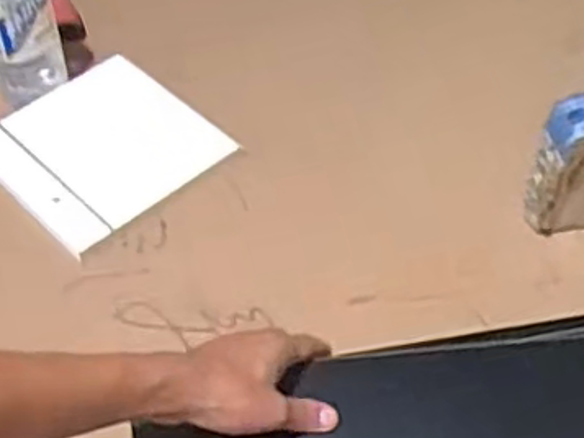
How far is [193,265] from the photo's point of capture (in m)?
0.83

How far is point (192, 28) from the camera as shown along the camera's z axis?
4.090 feet

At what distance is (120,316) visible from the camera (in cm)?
80.1

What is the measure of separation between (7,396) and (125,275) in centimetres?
33.2

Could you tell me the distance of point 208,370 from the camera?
614mm

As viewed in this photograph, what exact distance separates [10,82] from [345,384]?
0.49m

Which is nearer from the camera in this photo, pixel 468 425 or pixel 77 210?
pixel 468 425

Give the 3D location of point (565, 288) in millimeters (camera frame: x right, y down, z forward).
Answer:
(224, 57, 799)

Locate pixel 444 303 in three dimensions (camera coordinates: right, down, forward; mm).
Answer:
(126, 70, 802)

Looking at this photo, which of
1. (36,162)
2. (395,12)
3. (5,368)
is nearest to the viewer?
(5,368)

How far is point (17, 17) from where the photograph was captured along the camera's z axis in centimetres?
88.6

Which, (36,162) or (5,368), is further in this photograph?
(36,162)

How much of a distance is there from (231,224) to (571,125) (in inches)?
11.78

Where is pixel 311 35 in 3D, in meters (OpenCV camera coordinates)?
(0.025, -0.238, 1.241)

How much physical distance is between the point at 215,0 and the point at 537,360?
704mm

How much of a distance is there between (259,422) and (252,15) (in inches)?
28.51

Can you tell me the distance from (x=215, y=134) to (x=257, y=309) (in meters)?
0.19

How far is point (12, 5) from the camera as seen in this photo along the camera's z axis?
874 mm

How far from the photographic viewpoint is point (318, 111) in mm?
1270

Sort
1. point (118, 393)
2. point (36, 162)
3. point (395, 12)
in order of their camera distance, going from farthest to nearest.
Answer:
point (395, 12)
point (36, 162)
point (118, 393)

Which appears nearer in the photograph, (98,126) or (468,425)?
(468,425)

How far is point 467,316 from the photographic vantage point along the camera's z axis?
0.80 m

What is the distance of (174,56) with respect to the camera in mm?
1262
